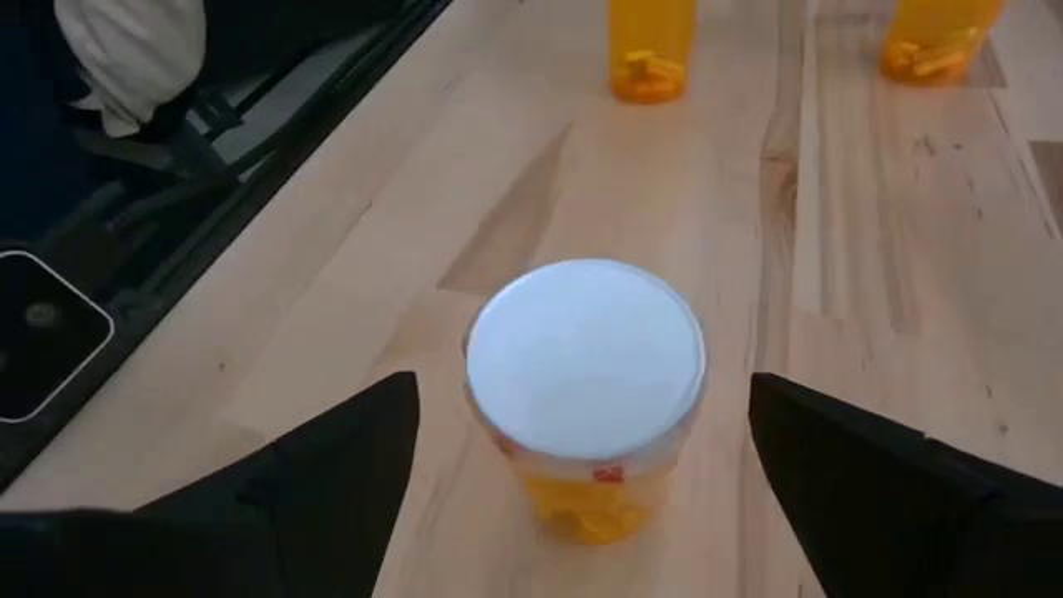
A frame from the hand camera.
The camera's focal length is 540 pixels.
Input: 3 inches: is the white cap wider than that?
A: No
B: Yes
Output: A
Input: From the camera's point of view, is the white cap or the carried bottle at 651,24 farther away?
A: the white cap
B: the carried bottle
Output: B
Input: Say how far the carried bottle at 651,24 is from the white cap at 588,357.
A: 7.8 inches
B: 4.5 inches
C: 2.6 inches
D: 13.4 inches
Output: A
